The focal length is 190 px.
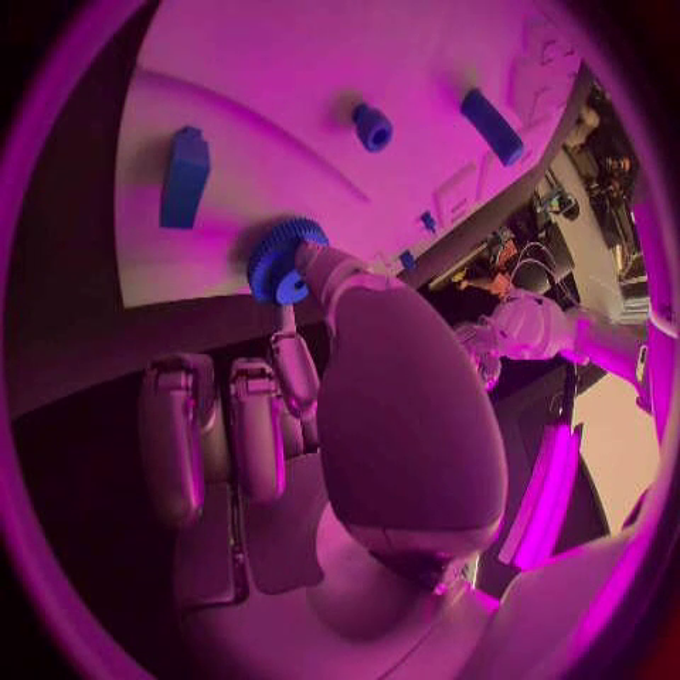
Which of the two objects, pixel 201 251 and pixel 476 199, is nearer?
pixel 201 251

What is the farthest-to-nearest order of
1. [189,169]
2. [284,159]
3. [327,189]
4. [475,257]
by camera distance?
[475,257] > [327,189] > [284,159] > [189,169]

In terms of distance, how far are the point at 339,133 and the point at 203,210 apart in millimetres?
69

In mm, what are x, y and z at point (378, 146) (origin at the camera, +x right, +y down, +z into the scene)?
(18, -63, 61)

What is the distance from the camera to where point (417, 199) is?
15.4 cm

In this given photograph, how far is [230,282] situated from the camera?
13.3 centimetres

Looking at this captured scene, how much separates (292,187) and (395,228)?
13.9 centimetres

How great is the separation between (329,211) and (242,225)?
2.35 inches

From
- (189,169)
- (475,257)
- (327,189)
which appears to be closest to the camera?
(189,169)

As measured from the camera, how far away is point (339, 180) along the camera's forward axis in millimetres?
101

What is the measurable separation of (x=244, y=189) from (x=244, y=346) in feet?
0.740

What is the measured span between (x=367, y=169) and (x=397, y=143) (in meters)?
0.023

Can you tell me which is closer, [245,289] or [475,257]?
[245,289]

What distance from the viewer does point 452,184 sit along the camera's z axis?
0.144 meters

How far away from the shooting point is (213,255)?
101mm

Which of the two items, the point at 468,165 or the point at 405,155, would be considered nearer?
the point at 405,155

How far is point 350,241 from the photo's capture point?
6.84 inches

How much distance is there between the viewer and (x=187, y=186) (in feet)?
0.133

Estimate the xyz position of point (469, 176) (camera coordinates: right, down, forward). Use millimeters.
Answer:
(134, -131, 135)

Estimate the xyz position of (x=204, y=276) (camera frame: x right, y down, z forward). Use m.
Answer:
(-0.090, -0.035, 0.112)

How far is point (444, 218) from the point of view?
0.207m

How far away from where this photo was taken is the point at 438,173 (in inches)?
5.00
